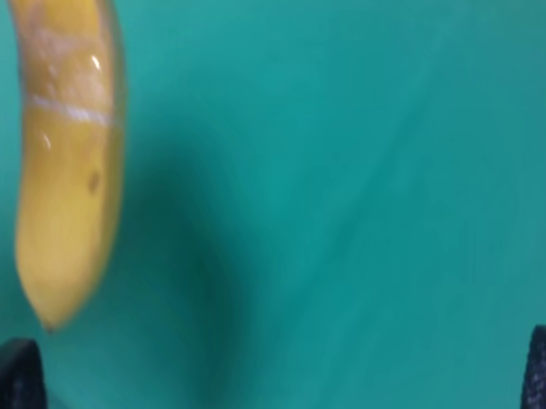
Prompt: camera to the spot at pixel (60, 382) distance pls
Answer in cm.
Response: Around 40.4 cm.

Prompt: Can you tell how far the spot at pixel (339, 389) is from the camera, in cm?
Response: That's 41.7 cm.

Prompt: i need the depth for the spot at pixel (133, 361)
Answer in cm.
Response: The spot at pixel (133, 361) sits about 40.9 cm away.

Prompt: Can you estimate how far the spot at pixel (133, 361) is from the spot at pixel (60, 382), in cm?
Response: Somewhere around 4.8 cm.

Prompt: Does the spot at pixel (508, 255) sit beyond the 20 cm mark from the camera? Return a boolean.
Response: true

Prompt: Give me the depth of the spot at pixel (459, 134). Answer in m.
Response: Estimated at 0.441 m.

